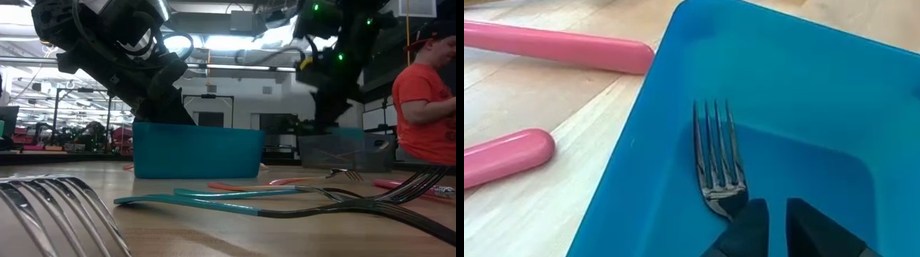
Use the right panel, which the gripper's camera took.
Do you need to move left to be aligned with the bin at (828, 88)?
No
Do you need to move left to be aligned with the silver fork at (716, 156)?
Yes
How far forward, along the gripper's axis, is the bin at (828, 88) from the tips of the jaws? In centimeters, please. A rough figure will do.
The bin at (828, 88): 8 cm.
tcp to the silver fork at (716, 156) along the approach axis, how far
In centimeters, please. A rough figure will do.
Something like 7 cm.
